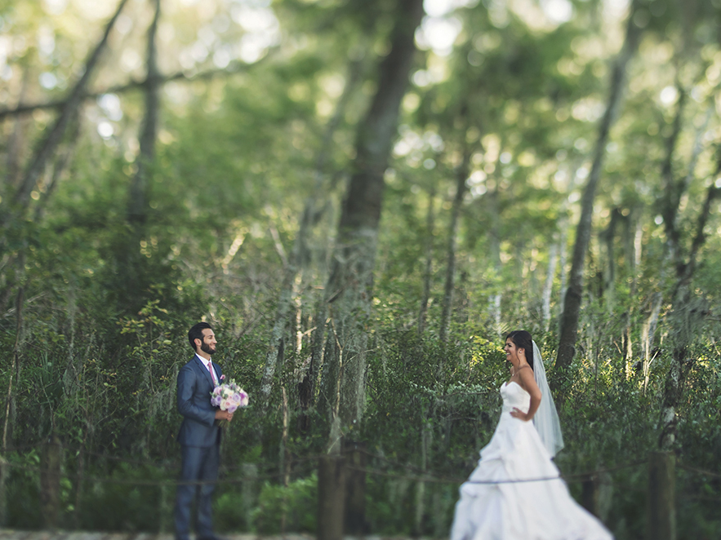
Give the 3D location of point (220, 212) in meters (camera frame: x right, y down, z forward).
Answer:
(-2.14, -0.88, 10.63)

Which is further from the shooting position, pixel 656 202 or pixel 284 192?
pixel 284 192

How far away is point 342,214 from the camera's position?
11175 millimetres

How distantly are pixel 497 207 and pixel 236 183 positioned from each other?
4.75 meters

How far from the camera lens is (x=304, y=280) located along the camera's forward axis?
27.6 ft

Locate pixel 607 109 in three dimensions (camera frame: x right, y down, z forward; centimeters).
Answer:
(357, -233, 1013)

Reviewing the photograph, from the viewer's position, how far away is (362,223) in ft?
35.0

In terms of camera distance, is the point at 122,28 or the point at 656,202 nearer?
the point at 656,202

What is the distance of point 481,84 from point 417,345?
8496mm

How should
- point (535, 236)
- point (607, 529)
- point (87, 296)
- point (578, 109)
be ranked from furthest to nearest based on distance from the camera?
point (578, 109) → point (535, 236) → point (87, 296) → point (607, 529)

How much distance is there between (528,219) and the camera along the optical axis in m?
10.5

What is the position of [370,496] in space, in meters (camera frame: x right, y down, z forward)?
(0.09, 2.00, 6.13)

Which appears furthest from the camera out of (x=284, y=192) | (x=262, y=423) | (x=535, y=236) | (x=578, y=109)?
(x=578, y=109)

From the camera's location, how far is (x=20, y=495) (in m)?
6.13

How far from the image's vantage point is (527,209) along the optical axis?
11.4 metres

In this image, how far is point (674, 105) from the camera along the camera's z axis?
471 inches

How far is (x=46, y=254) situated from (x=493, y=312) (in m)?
5.58

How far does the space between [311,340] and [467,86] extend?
8681 mm

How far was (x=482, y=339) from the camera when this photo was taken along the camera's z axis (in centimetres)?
762

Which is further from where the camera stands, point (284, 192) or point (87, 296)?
point (284, 192)

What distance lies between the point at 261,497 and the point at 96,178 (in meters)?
9.79

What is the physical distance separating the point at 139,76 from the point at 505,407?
1637cm

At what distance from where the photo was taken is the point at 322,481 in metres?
4.75
